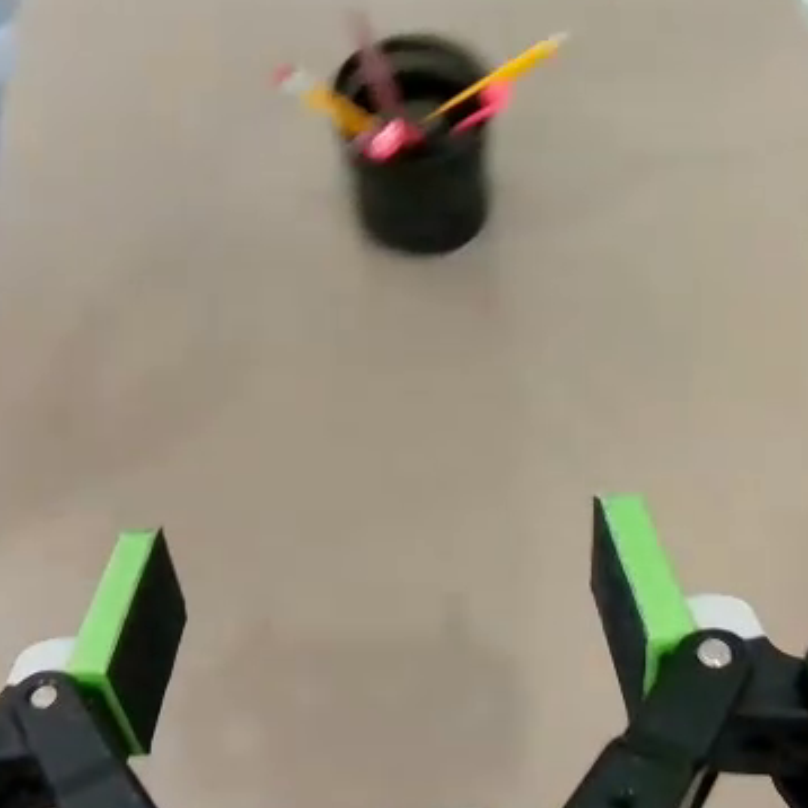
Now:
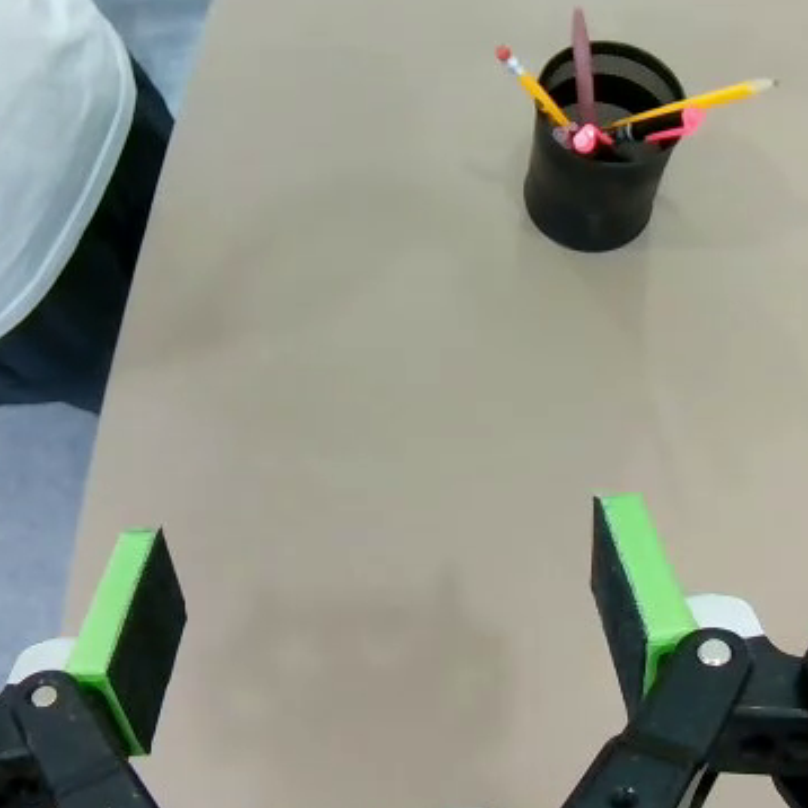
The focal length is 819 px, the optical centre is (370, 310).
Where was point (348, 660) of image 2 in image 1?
[284, 736]
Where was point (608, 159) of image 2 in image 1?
[422, 155]
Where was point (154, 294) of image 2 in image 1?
[4, 404]
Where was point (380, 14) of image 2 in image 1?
[176, 65]
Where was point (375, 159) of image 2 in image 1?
[197, 213]
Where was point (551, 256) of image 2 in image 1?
[400, 267]
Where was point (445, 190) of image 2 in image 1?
[273, 229]
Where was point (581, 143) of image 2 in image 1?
[382, 147]
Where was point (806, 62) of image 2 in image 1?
[623, 9]
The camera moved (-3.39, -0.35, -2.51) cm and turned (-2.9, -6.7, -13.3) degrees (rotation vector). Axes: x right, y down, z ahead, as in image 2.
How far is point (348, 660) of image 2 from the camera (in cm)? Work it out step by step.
Same point in image 1: (284, 736)
Lens distortion: too large to triangulate
Depth ≈ 41.5 cm
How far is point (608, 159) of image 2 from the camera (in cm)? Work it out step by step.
Same point in image 1: (422, 155)
Lens distortion: too large to triangulate
Depth ≈ 41.0 cm
